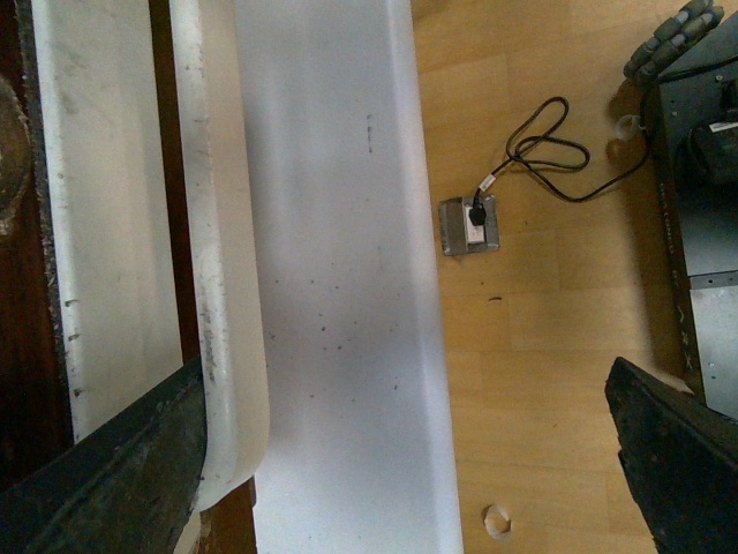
pixel (x=655, y=317) depth from viewpoint = 33.6 inches
depth at the handle @ (x=220, y=290) = 3.5 inches
the handle @ (x=220, y=290)–pixel (x=310, y=403) distance = 7.7 inches
the floor outlet @ (x=469, y=225) distance to camera = 37.9 inches
distance camera to pixel (x=550, y=83) = 35.7 inches
viewer distance to pixel (x=310, y=403) = 10.8 inches
pixel (x=111, y=368) z distance from camera = 3.6 inches
